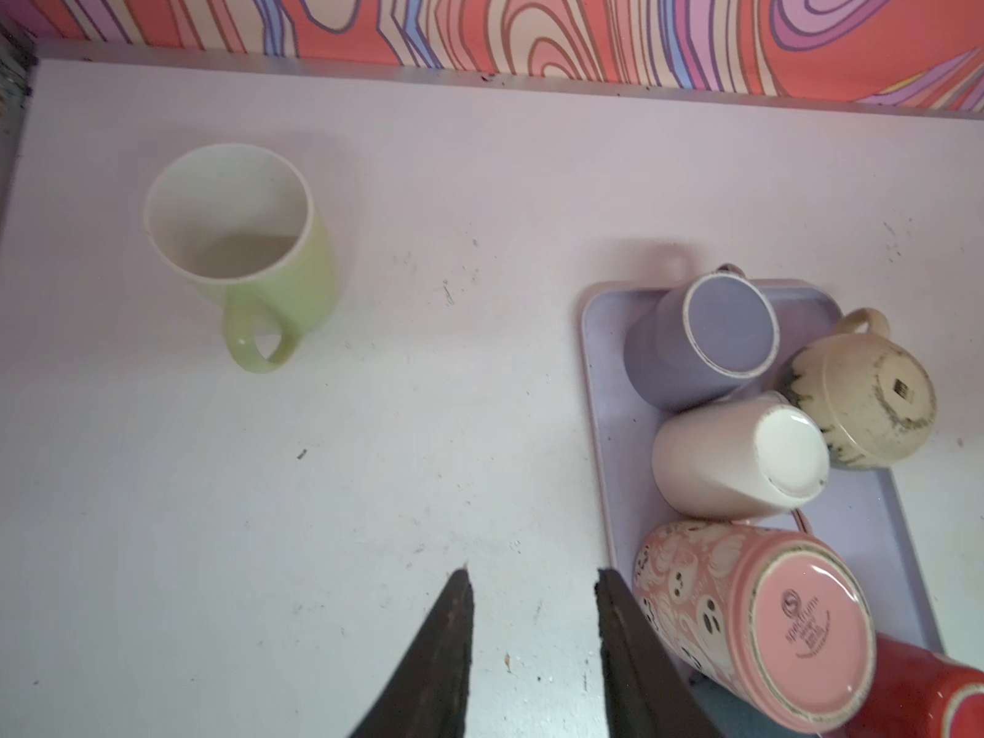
Input: Suppose the planner mirrors the frame horizontally. Which side, right or left, holds the cream mug seen at x=857, y=382?
Output: Left.
Input: When swapping the cream mug seen at x=857, y=382 and the pale green mug seen at x=234, y=224, which object travels toward the right of the frame: the cream mug seen at x=857, y=382 or the pale green mug seen at x=234, y=224?
Output: The pale green mug.
Input: If I put my fingers on the right side of the pale green mug seen at x=234, y=224, from the camera's view, are they between the pale green mug seen at x=234, y=224 and the red mug seen at x=931, y=698?
Output: Yes.
